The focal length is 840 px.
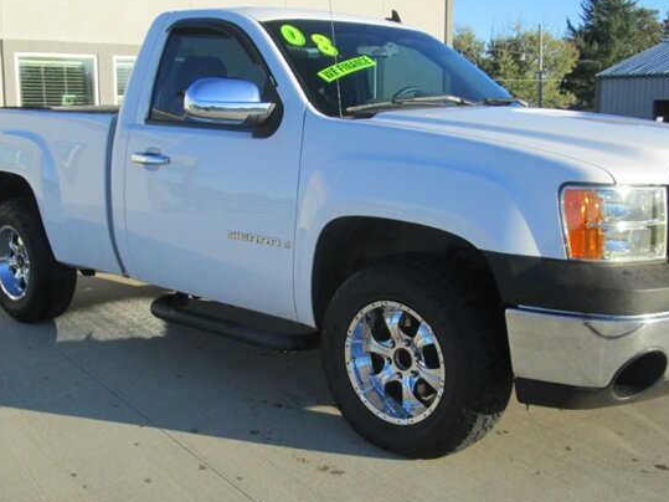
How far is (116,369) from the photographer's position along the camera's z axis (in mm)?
5097

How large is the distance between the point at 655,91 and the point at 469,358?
1491 inches

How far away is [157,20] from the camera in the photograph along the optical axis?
515cm

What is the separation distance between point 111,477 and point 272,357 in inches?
71.7

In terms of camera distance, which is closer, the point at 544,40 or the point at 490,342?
the point at 490,342

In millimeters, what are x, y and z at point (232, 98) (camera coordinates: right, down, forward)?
(-485, -724, 4020)

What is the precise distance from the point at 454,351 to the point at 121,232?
94.6 inches

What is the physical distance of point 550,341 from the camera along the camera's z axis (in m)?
3.22

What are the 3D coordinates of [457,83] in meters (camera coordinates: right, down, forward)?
(0.70, -0.96, 4.84)

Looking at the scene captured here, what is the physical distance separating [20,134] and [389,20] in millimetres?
2618

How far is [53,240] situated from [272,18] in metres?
2.20

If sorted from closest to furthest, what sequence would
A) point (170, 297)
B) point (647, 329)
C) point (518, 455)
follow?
point (647, 329) → point (518, 455) → point (170, 297)

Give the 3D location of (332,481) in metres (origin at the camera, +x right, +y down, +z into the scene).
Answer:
(-0.01, 1.00, 3.63)

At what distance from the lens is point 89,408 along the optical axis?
14.7 feet

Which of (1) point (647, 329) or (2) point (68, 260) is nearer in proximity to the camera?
(1) point (647, 329)

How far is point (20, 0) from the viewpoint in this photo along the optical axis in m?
11.7

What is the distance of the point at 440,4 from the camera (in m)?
16.2

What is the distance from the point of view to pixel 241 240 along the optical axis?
429 centimetres

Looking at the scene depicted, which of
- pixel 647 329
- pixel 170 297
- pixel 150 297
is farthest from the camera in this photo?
pixel 150 297

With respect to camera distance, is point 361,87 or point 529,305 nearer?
point 529,305

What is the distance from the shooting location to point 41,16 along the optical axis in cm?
1188

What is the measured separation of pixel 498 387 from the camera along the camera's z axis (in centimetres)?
351

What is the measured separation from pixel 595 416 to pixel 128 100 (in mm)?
3181
